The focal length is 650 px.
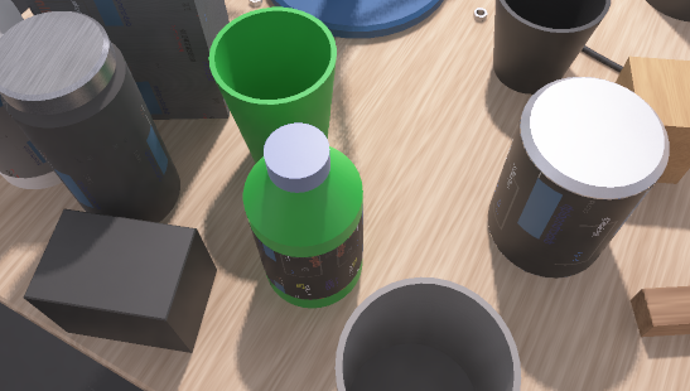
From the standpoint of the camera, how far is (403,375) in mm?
371

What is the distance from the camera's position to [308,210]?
30.8 cm

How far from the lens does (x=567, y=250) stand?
0.359 meters

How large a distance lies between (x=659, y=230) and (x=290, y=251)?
0.245m

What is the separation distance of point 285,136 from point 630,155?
167mm

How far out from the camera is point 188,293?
0.359m

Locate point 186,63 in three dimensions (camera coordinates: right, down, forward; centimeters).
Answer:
(-10.0, -8.3, 40.9)

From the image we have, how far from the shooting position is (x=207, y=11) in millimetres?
395

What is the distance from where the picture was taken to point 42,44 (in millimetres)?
310

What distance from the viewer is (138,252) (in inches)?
13.72

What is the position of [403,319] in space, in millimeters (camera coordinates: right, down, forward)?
(30, 64, 339)

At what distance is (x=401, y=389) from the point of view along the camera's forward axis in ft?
1.204

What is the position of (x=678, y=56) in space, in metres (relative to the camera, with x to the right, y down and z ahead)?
(0.253, -0.106, 0.482)

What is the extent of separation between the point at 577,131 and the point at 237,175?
0.223m

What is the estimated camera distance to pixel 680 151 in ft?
1.301
